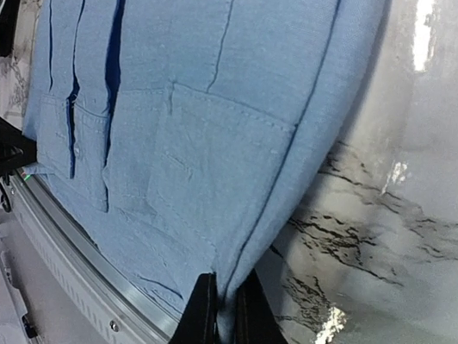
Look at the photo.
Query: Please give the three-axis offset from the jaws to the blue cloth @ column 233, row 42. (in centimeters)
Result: right by 0.5 centimeters, up by 7.4 centimeters, forward by 3.4 centimeters
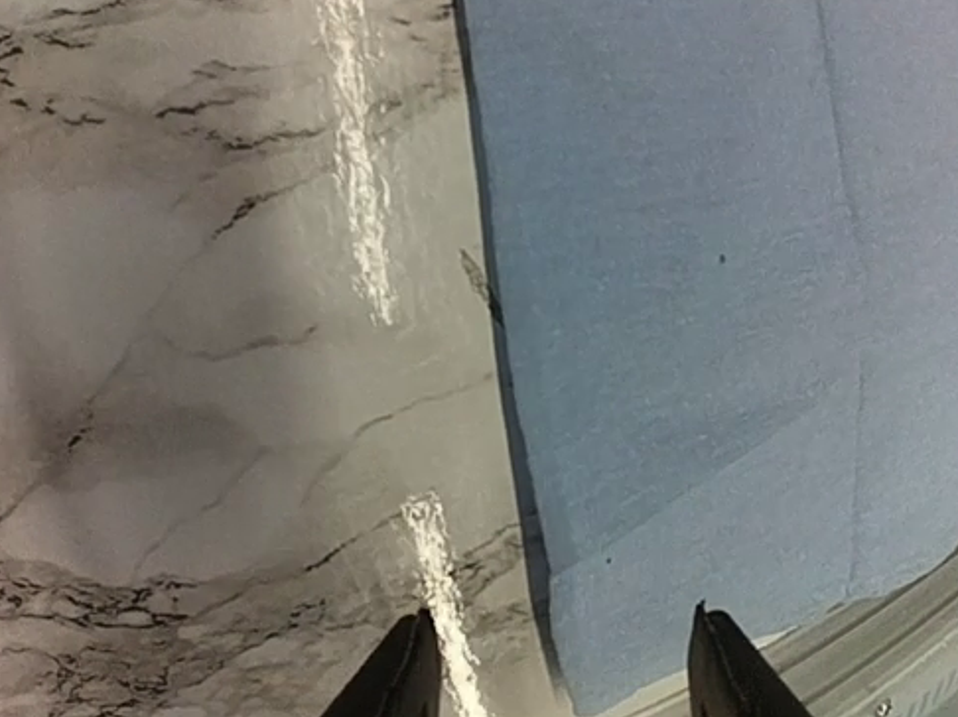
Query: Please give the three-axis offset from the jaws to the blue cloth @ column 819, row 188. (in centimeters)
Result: right by 6.3 centimeters, up by 4.8 centimeters, forward by 9.1 centimeters
